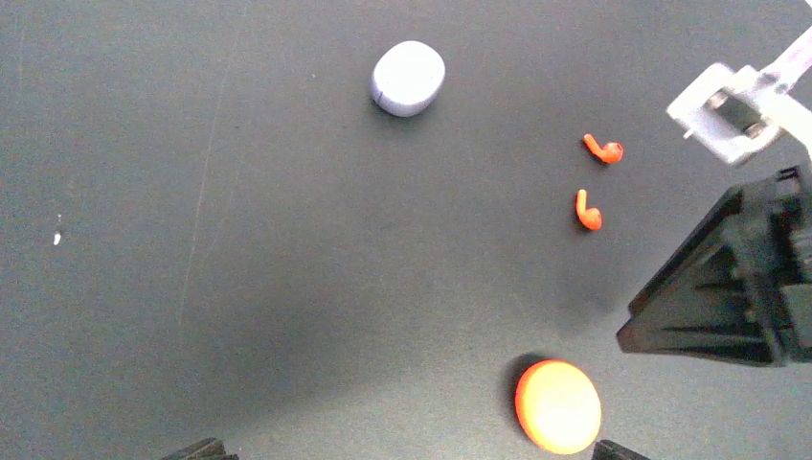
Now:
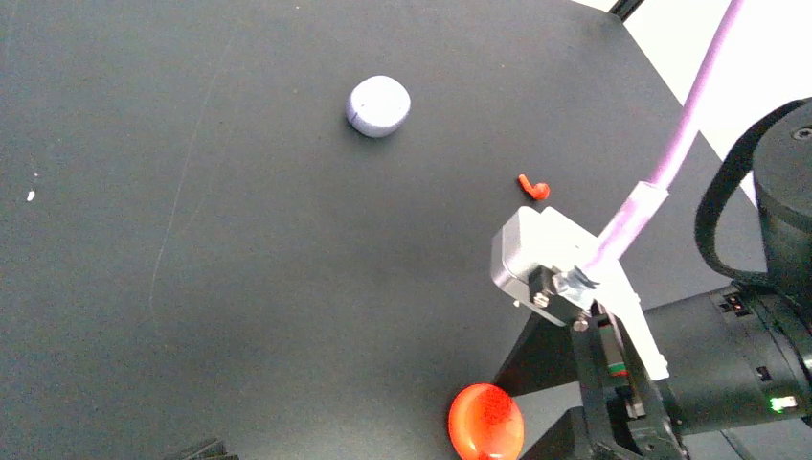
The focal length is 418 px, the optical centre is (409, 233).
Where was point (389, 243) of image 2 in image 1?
[429, 241]
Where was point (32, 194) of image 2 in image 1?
[57, 237]
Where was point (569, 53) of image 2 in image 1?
out of view
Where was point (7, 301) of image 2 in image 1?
[45, 351]
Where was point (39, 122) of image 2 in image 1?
[57, 158]
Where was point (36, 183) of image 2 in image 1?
[60, 225]
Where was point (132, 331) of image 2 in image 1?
[163, 370]
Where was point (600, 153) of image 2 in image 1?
hidden
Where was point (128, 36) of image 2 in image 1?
[134, 47]
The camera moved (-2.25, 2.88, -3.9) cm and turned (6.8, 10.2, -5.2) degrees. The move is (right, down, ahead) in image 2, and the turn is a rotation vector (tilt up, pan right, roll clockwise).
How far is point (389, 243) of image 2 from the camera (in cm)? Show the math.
Match in image 1: (429, 241)
Lens distortion: small
Without the rotation = (429, 241) rotated by (-6.8, -10.2, 5.2) degrees = (351, 290)
Shift in y = 290 - 243 = 47 px
Pixels from centre = 290 - 233 = 57 px
Depth = (focal length · move down - pixels from centre · move ahead) / shift = (418 · 2.88 - 57 · (-3.9)) / 47 = (1203.84 - (-222.3)) / 47 = 1426.14 / 47 = 30.3 cm
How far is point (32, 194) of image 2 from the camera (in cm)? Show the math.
Match in image 1: (57, 237)
Lens distortion: small
Without the rotation = (57, 237) rotated by (-6.8, -10.2, 5.2) degrees = (-97, 250)
Shift in x = -97 - 32 = -129 px
Pixels from centre = -97 - 409 = -506 px
Depth = (focal length · move right - pixels from centre · move ahead) / shift = (418 · (-2.25) - (-506) · (-3.9)) / (-129) = (-940.5 - 1973.4) / (-129) = -2913.9 / (-129) = 22.6 cm
